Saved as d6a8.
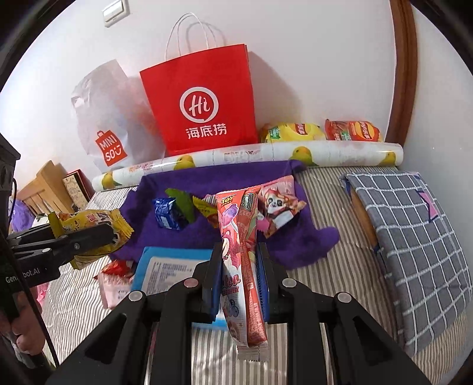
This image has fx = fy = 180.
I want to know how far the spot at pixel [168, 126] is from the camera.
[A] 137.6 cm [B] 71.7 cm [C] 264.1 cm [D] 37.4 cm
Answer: D
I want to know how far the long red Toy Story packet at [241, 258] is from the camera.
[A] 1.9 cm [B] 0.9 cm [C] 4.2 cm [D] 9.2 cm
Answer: D
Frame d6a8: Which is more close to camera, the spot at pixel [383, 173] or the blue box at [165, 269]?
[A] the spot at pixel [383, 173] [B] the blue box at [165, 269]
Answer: B
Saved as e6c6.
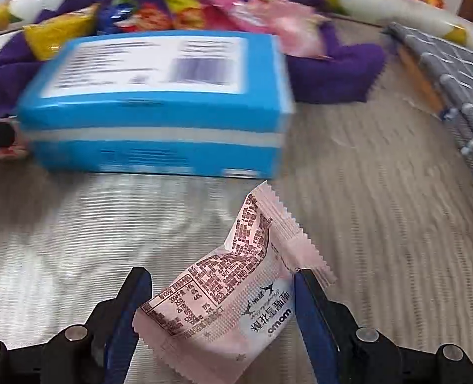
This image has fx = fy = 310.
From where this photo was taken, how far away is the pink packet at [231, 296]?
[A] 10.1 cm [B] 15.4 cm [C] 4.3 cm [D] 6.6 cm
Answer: A
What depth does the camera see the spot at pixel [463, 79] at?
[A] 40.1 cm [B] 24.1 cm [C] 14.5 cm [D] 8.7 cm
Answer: B
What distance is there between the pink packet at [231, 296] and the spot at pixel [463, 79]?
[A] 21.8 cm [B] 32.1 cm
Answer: B
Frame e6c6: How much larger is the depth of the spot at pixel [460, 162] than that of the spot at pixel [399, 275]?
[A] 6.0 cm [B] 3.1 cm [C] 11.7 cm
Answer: A
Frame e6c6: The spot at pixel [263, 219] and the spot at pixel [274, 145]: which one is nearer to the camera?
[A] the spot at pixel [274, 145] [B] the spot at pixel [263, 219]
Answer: B
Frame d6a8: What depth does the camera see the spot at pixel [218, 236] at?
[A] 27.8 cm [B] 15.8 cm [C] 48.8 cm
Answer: A
